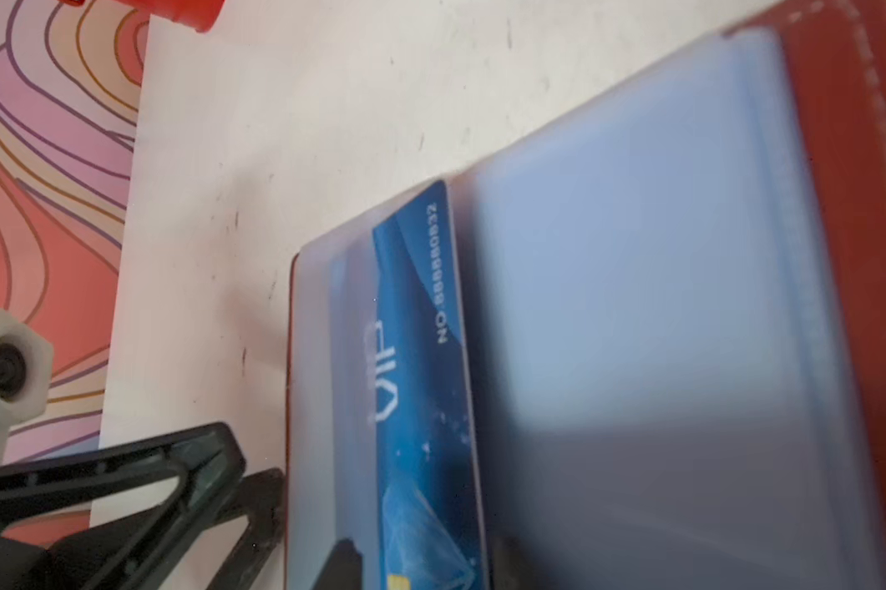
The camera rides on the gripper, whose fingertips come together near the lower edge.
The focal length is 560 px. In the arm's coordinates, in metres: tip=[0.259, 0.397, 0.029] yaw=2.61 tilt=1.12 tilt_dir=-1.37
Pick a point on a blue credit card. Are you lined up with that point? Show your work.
Blue credit card: pixel (432, 560)
Going straight down, the gripper lands at: (434, 568)
Offset right in the image ≈ -0.001 m
Offset up in the image ≈ 0.001 m
Image right, in the arm's axes = (cos(yaw), sin(yaw)) = (cos(2.61), sin(2.61)) = (-0.862, 0.507)
Image up, in the arm's axes = (-sin(yaw), cos(yaw)) = (-0.507, -0.862)
Move = offset right × image right + offset up × image up = -0.001 × (-0.862, 0.507) + 0.001 × (-0.507, -0.862) = (0.000, -0.001) m
Target = tip + move = (0.259, 0.397) + (0.000, -0.001) = (0.259, 0.396) m
Distance to move = √(0.000² + (-0.001)²) = 0.001 m
Lined up (within 0.02 m)? 0.001 < 0.02, so yes
